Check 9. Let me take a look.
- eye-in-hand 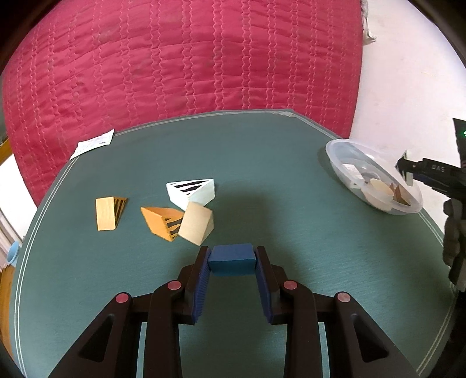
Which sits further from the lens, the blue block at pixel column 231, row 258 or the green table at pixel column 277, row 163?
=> the green table
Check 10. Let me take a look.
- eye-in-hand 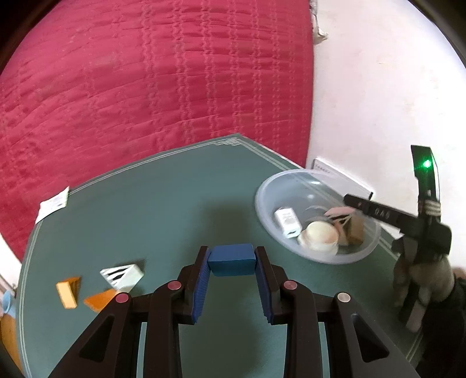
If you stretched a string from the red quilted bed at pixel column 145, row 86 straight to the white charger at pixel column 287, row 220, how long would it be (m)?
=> approx. 0.549 metres
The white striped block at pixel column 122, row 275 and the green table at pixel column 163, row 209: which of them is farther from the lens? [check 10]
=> the green table
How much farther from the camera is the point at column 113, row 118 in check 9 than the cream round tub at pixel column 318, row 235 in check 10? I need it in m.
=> 0.210 metres
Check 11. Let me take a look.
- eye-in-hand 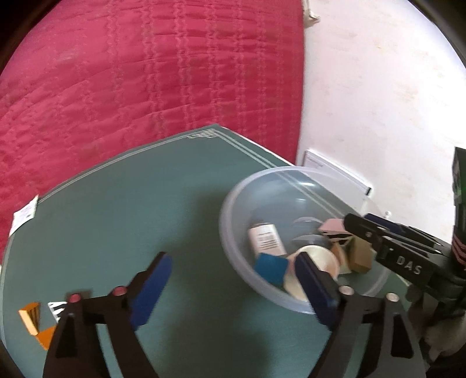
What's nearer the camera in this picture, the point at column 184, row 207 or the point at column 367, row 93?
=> the point at column 184, row 207
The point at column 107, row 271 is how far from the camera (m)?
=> approx. 0.176 metres
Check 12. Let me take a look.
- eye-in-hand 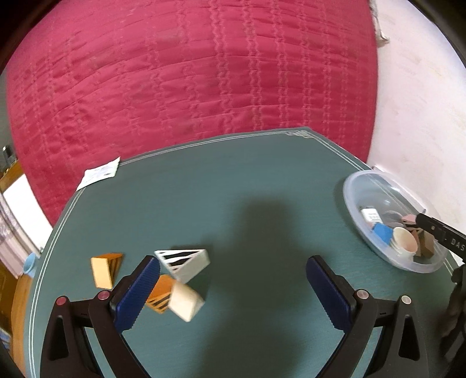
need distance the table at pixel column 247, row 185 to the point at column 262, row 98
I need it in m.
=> approx. 0.380 metres
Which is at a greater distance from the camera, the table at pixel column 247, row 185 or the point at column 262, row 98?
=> the point at column 262, row 98
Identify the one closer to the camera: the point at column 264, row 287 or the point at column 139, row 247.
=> the point at column 264, row 287
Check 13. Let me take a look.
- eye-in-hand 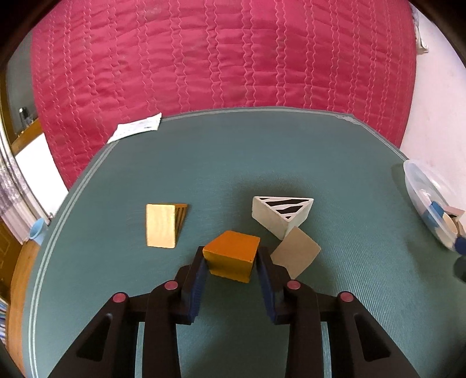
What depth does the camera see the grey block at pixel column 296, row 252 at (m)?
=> approx. 0.132 metres
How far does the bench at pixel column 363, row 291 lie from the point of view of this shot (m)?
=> approx. 0.115 metres
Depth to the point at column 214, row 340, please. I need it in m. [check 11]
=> approx. 0.130 metres
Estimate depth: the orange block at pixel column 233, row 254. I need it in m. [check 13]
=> approx. 0.102 metres
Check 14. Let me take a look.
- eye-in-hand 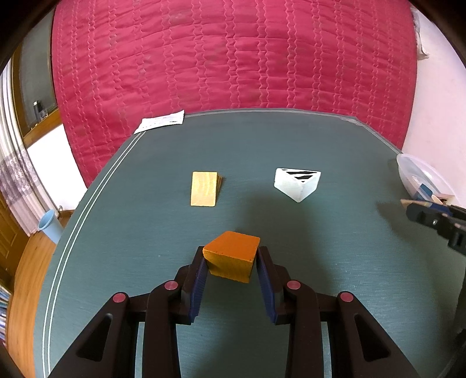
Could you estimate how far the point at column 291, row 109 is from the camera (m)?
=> approx. 0.515 metres
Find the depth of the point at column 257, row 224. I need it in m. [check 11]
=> approx. 0.231 metres
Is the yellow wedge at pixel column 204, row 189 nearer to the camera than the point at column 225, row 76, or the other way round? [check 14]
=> the yellow wedge at pixel column 204, row 189
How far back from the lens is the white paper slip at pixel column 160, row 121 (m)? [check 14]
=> approx. 0.458 metres
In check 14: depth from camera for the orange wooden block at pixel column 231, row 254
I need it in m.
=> approx. 0.100 metres
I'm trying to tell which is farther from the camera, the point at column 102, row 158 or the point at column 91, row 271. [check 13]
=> the point at column 102, row 158
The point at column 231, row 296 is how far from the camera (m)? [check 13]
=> approx. 0.126 metres
